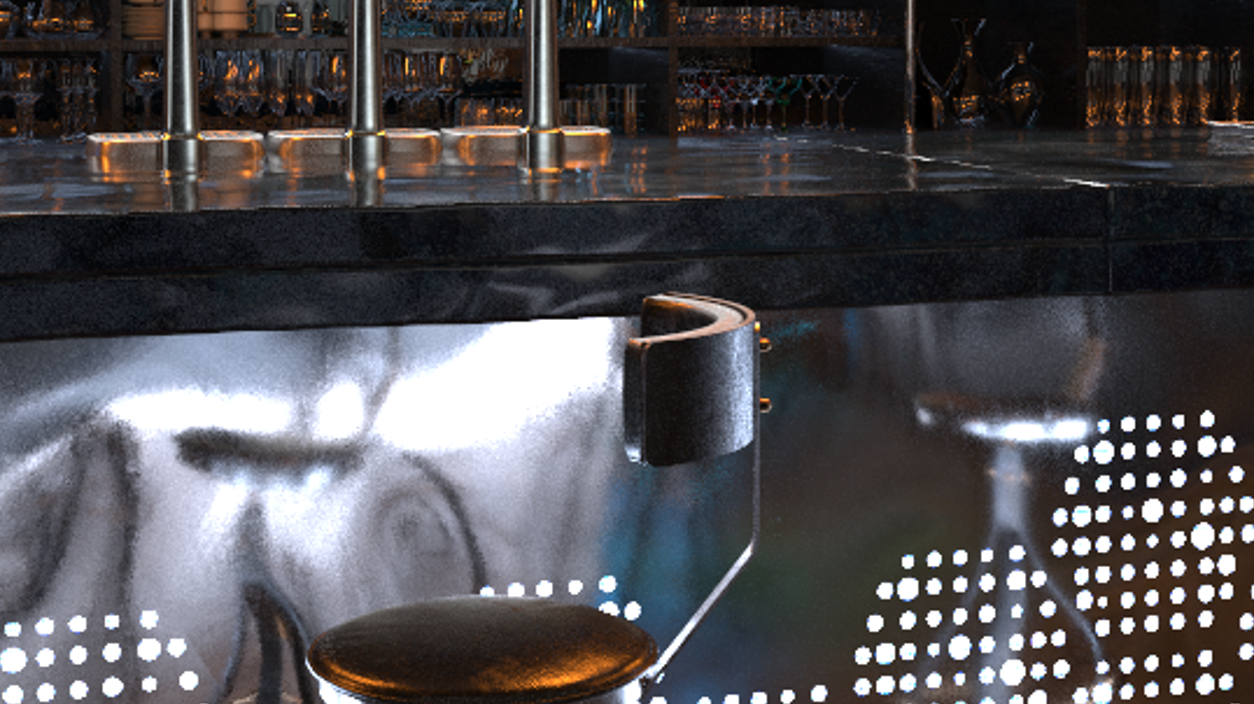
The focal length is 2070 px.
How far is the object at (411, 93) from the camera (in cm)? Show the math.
Edges: (414, 52), (410, 126)
Physical size ≈ 20.0 cm
Size in pixels = √((414 - 410)² + (126 - 52)²) = 74 px
Distance = focal length × physical size / size in pixels = 2070 × 20.0 / 74 = 559.5 cm
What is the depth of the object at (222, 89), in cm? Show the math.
Edges: (223, 51), (225, 119)
Physical size ≈ 18.3 cm
Size in pixels = √((225 - 223)² + (119 - 51)²) = 68 px
Distance = focal length × physical size / size in pixels = 2070 × 18.3 / 68 = 557.1 cm
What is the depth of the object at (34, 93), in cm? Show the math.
Edges: (41, 58), (23, 138)
Physical size ≈ 21.4 cm
Size in pixels = √((41 - 23)² + (138 - 58)²) = 82 px
Distance = focal length × physical size / size in pixels = 2070 × 21.4 / 82 = 540.2 cm
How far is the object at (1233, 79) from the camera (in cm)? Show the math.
Edges: (1236, 45), (1229, 121)
Physical size ≈ 22.7 cm
Size in pixels = √((1236 - 1229)² + (121 - 45)²) = 76 px
Distance = focal length × physical size / size in pixels = 2070 × 22.7 / 76 = 618.3 cm
